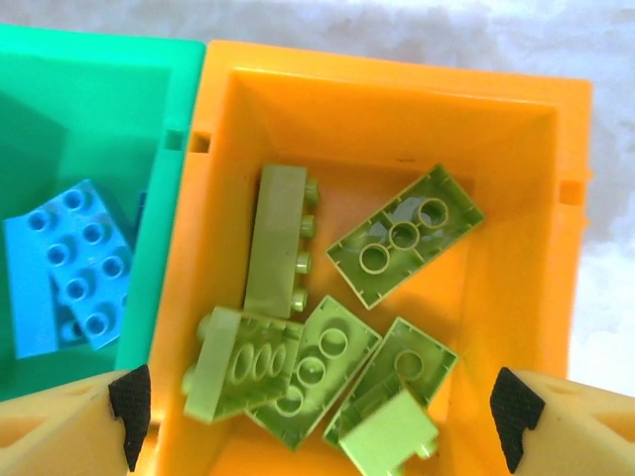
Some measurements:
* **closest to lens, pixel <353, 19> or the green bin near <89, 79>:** The green bin near <89, 79>.
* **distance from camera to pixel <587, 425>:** 64 millimeters.
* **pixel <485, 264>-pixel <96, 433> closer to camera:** Pixel <96, 433>.
